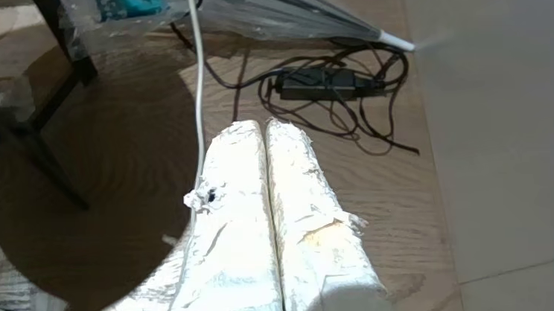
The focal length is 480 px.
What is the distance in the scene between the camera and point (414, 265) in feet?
2.464

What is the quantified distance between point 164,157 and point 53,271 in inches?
10.40

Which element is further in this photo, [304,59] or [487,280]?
[304,59]

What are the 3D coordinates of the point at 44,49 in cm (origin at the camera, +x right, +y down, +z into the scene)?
(-46.8, -21.4, 91.3)

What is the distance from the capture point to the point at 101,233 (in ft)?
2.520

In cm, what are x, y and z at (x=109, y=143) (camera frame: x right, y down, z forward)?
(-30.7, -2.2, 84.0)

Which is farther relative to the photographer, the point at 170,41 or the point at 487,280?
the point at 170,41

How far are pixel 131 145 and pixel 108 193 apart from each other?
9.9 cm

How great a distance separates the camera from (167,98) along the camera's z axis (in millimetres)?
892

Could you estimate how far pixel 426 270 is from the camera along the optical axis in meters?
0.748

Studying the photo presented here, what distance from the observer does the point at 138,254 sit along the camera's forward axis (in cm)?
75.8

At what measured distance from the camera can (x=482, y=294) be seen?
0.676 meters

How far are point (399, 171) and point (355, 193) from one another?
85mm

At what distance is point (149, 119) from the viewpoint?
0.869m

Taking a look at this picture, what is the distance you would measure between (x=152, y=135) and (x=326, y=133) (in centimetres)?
31.2

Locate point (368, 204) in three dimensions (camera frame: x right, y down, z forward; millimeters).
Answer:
(142, 80, 796)

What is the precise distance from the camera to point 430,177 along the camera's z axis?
818 mm

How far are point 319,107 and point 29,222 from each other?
1.791 feet

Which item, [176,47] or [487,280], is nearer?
[487,280]

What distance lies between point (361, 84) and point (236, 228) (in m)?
0.832

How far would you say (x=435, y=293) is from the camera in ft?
2.403
